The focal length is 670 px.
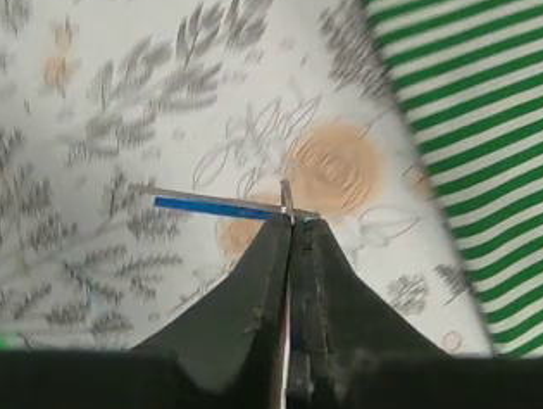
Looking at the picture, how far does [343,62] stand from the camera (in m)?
0.282

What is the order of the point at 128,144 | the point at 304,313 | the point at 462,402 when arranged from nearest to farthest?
1. the point at 462,402
2. the point at 304,313
3. the point at 128,144

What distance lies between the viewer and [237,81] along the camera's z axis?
10.81 inches

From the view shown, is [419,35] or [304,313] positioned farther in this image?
[419,35]

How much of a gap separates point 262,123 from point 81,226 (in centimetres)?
8.2

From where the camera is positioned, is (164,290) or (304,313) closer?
(304,313)

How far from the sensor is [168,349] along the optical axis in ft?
0.255

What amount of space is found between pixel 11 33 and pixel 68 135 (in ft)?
0.149

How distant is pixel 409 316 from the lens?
11.28 inches

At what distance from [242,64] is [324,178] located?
58mm

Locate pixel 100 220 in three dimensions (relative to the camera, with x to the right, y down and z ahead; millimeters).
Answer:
(-67, 6, 267)

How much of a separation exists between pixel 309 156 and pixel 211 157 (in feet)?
0.134

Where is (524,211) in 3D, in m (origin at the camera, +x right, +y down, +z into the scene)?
(0.110, 0.003, 0.287)

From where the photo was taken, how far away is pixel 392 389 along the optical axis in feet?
0.108

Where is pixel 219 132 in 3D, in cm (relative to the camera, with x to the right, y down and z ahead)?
(-2.1, -3.0, 27.4)

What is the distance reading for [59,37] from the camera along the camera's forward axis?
26.4 centimetres

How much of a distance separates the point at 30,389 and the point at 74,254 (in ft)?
0.791

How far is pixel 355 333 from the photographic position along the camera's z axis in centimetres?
8.4

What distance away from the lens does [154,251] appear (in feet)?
0.886

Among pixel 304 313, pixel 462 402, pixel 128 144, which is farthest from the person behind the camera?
pixel 128 144

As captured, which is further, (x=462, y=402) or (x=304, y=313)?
(x=304, y=313)

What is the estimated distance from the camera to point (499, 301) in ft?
0.927

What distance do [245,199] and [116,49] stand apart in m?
0.080
